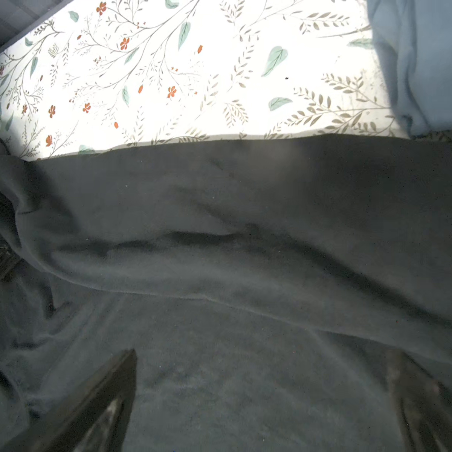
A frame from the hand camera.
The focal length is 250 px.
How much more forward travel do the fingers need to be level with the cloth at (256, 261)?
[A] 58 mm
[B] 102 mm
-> B
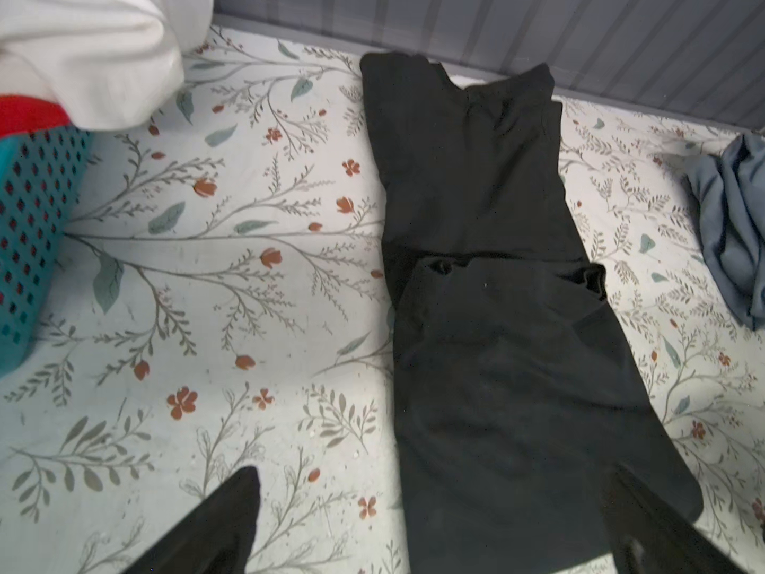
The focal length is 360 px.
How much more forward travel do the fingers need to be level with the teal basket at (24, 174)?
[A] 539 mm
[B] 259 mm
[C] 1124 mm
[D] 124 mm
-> D
